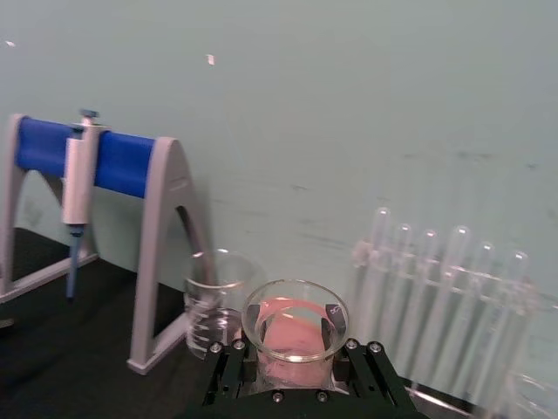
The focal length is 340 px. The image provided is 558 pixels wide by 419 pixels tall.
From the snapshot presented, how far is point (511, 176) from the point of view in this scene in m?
0.313

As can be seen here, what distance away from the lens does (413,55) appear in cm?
32.1

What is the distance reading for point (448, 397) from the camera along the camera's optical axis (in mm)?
404

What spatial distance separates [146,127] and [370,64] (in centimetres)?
33.0

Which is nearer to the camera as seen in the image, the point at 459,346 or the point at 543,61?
the point at 543,61

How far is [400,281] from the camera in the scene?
392mm

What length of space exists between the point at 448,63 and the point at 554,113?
0.096 metres

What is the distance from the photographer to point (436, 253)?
0.364 meters

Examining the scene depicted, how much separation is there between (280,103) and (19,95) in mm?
533

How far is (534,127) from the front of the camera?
295mm

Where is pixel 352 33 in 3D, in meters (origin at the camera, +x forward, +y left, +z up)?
(0.340, -0.076, 0.175)

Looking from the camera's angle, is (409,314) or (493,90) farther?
(409,314)

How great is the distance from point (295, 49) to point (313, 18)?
35mm

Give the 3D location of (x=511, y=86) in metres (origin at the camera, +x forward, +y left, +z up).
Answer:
(0.294, -0.203, 0.106)

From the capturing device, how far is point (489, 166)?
319 millimetres

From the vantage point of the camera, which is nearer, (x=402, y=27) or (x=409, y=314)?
(x=402, y=27)

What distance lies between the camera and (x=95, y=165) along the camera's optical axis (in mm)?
415
